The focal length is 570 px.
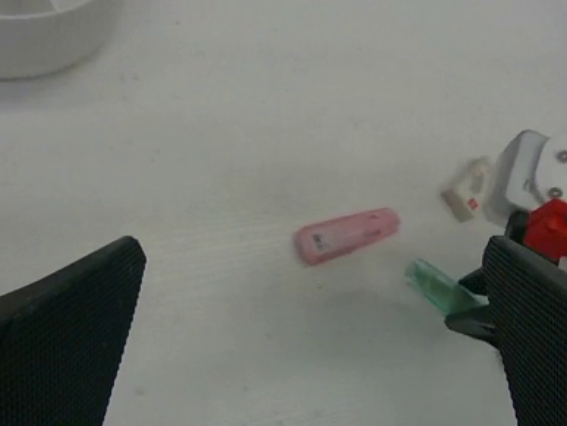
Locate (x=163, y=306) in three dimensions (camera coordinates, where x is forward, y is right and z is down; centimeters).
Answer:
(36.8, -7.4, 5.8)

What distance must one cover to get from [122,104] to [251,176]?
9.8cm

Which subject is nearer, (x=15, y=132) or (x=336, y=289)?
(x=15, y=132)

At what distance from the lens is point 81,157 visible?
37.0 cm

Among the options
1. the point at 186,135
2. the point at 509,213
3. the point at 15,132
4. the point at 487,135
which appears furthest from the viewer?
the point at 487,135

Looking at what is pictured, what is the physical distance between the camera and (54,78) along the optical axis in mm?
375

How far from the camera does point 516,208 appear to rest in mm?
236

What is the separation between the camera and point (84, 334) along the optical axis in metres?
0.122

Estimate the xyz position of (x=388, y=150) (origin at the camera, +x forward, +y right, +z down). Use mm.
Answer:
(457, 86, -51)

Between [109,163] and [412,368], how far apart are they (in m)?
0.257

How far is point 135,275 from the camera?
14.9 cm

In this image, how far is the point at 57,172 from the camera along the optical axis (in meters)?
0.363

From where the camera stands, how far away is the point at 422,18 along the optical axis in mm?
504

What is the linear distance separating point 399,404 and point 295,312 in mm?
102

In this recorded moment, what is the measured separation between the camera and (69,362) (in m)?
0.116

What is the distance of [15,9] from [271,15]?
7.25 inches

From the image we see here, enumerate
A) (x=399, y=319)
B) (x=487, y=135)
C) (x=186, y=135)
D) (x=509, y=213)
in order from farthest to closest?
(x=487, y=135) > (x=399, y=319) > (x=186, y=135) > (x=509, y=213)

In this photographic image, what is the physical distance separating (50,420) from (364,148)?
0.366 metres

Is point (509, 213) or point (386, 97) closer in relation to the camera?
point (509, 213)

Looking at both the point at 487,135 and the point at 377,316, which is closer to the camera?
the point at 377,316

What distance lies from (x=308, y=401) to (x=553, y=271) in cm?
29.6

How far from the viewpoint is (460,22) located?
1.710 ft

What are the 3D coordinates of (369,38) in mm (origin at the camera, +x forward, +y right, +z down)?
(476, 74, -149)
